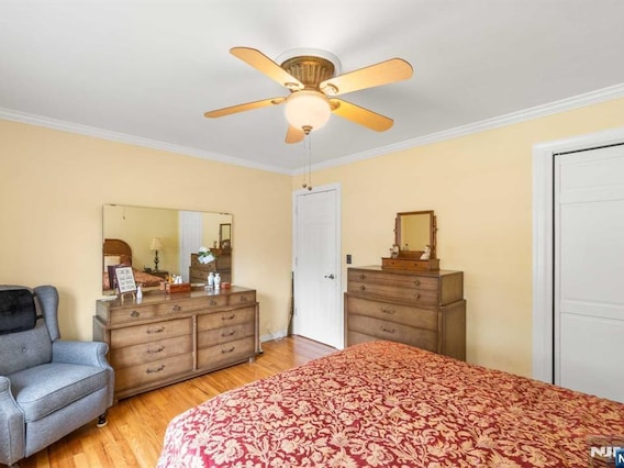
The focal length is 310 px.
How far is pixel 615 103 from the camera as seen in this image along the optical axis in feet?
7.33

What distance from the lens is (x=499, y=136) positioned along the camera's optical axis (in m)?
2.75

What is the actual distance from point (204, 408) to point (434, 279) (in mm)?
2006

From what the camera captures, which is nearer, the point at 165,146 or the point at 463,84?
the point at 463,84

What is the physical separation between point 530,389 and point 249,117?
258cm

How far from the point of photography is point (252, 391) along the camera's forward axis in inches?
55.5

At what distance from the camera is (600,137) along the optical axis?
2290 mm

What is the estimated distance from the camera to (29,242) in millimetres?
2619

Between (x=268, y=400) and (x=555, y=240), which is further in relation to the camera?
(x=555, y=240)

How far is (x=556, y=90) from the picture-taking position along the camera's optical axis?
7.31 feet

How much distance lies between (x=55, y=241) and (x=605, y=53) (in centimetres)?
419

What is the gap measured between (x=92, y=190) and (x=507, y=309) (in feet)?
12.8

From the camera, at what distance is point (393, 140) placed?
3301mm

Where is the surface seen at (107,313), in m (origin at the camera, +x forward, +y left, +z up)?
(2.61, 1.73, -0.67)

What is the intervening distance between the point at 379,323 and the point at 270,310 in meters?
1.88

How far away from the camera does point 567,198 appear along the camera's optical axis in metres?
2.45

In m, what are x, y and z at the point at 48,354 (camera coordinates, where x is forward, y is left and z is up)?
(2.37, 2.03, -0.93)

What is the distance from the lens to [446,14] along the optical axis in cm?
148

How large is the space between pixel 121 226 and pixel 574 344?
4.05 metres

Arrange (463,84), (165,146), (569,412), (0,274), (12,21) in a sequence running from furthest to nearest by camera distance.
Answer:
(165,146) → (0,274) → (463,84) → (12,21) → (569,412)

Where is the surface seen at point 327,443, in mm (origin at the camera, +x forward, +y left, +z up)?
(1050, -52, -701)

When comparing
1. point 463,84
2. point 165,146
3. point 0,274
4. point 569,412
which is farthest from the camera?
point 165,146

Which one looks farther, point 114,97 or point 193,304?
point 193,304
